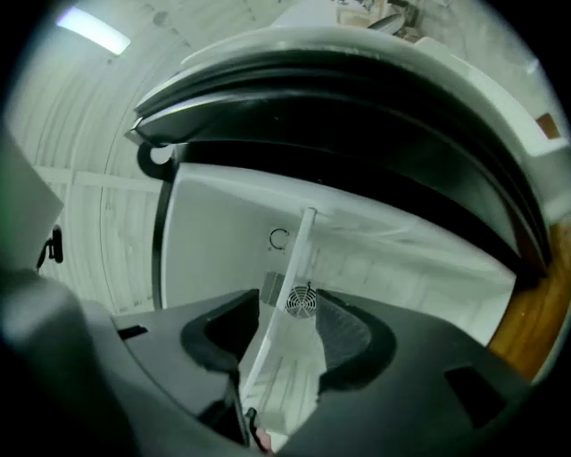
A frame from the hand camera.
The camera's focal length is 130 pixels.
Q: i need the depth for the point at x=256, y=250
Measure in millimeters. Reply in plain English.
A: The camera sees the point at x=256, y=250 at a depth of 297 mm.
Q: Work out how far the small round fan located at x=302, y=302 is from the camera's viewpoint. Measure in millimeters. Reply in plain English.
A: The small round fan located at x=302, y=302 has a depth from the camera of 278 mm.
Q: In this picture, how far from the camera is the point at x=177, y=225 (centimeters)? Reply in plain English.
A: The estimated depth of the point at x=177, y=225 from the camera is 10.9 cm.
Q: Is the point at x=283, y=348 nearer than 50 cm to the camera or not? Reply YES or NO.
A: YES
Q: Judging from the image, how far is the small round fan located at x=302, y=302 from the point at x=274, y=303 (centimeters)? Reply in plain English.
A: The straight-line distance between the small round fan located at x=302, y=302 and the point at x=274, y=303 is 7.5 cm.
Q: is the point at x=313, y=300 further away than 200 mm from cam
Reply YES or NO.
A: YES
